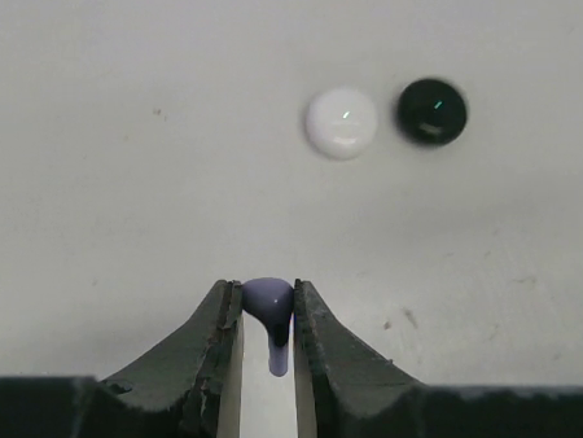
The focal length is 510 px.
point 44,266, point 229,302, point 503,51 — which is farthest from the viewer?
point 503,51

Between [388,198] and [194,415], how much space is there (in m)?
0.294

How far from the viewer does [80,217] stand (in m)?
0.318

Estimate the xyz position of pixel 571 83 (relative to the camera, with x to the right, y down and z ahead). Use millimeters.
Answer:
(211, -102, 391)

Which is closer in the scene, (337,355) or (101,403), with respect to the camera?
(101,403)

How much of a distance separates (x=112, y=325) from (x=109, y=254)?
4.4cm

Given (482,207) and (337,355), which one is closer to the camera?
(337,355)

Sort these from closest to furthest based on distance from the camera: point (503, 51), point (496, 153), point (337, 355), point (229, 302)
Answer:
point (337, 355), point (229, 302), point (496, 153), point (503, 51)

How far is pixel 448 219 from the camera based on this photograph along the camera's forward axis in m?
0.348

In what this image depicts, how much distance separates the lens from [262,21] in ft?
1.229

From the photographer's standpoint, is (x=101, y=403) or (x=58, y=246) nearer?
(x=101, y=403)

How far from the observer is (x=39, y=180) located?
0.322 m

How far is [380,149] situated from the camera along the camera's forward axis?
0.356 m

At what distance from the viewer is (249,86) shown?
0.359 meters

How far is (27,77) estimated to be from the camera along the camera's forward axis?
341mm

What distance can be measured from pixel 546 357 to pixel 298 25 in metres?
0.284

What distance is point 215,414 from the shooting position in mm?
86

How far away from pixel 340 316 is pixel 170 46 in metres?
0.222

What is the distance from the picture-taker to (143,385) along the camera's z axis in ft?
0.240

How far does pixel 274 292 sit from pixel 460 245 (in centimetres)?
23.5

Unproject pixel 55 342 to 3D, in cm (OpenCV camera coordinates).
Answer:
(-14.2, 7.4, 29.5)

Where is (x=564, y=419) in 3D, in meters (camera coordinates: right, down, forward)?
(0.017, 0.013, 0.033)

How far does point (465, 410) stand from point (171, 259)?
0.298 metres
